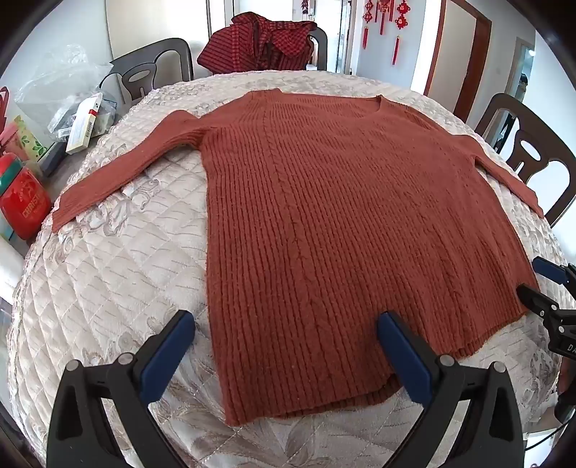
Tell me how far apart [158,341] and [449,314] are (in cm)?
13.4

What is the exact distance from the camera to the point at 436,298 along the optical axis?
3.63 inches

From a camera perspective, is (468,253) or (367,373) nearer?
(367,373)

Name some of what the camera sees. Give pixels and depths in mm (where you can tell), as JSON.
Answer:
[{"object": "red tin", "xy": [25, 205]}, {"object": "red checked garment", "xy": [263, 43]}, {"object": "rust-red ribbed knit sweater", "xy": [342, 223], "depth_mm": 114}]

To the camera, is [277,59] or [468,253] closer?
[468,253]

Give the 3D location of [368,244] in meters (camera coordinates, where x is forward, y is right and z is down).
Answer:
(0.106, 0.041, 0.000)

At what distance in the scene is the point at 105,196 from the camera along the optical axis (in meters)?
0.138

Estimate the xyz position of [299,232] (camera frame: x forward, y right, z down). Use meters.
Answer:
(0.111, 0.006, -0.006)

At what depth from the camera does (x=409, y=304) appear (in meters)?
0.090

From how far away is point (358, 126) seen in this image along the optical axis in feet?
0.584

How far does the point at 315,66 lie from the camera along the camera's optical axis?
0.491 metres

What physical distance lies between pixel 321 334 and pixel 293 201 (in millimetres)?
72

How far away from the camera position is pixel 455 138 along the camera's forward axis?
0.179 metres

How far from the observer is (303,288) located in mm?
96

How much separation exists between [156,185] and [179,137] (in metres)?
0.049

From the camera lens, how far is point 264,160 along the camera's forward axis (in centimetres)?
14.5

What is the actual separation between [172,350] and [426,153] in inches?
8.88

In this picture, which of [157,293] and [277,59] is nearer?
[157,293]
